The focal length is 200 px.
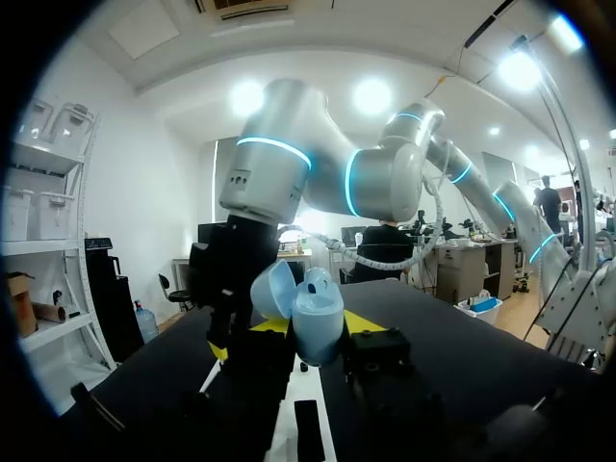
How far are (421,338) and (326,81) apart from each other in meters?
2.26

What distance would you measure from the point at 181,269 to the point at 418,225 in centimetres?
280.8

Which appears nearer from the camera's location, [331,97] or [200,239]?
[331,97]

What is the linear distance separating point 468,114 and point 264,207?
10.374 feet

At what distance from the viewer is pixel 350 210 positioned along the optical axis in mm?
252

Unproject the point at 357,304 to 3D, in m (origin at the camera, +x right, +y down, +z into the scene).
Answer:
(0.106, 0.182, 0.506)

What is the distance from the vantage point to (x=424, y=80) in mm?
1468

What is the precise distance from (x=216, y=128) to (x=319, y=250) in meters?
2.19

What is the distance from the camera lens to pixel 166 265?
5.993 feet

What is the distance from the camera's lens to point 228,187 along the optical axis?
197 mm

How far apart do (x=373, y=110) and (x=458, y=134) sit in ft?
5.21

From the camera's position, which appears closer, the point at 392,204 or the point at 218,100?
the point at 392,204

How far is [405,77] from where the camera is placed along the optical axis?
58.94 inches

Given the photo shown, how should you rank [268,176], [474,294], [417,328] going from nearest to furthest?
[268,176]
[417,328]
[474,294]

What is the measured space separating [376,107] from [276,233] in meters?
2.61

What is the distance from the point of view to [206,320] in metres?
0.41

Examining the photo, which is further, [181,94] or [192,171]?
[192,171]

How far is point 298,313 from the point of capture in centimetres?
8.8

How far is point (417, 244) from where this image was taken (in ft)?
6.55

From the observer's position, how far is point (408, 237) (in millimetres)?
1492

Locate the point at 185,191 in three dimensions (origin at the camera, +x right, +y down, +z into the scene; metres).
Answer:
(-1.771, -0.597, 2.259)

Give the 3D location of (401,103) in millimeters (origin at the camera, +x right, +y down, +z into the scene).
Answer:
(1054, -1645, 1971)

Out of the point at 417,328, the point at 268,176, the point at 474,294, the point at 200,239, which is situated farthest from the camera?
the point at 200,239
